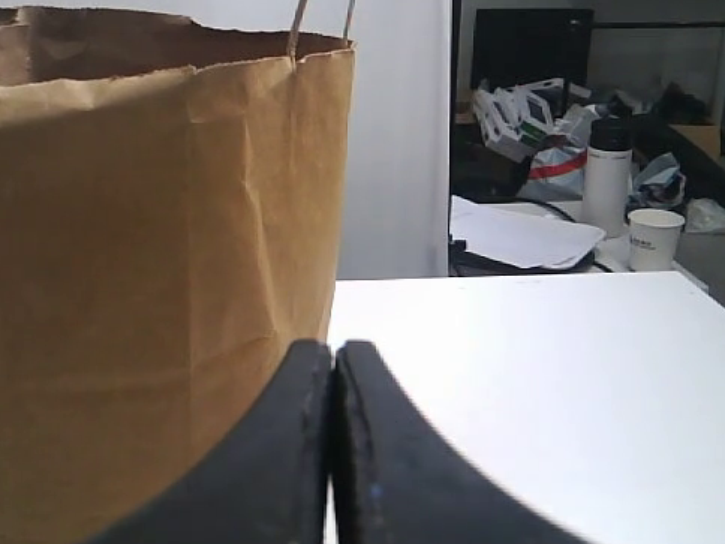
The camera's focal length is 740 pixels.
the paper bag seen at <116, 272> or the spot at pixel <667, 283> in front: paper bag seen at <116, 272>
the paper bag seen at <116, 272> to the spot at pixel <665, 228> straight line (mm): 1007
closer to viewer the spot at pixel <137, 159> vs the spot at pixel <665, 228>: spot at pixel <137, 159>
